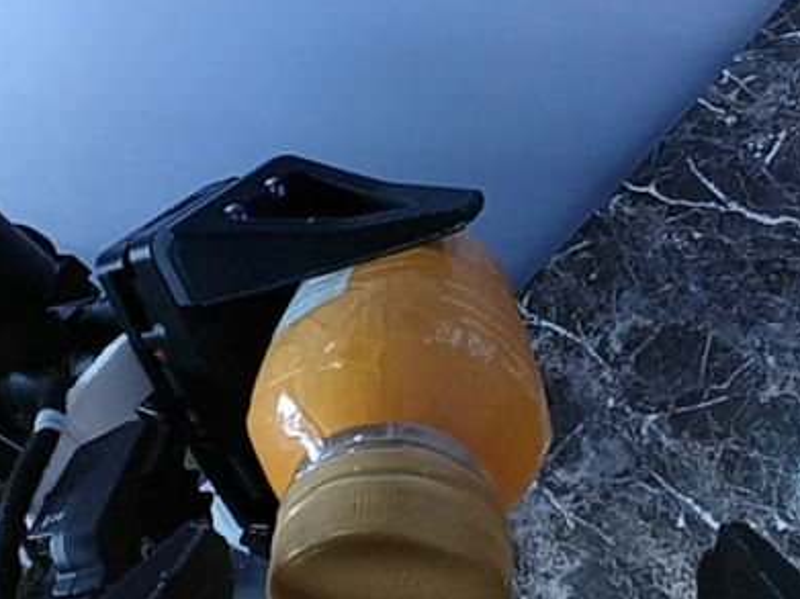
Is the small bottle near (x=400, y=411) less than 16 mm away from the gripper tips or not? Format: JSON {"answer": false}
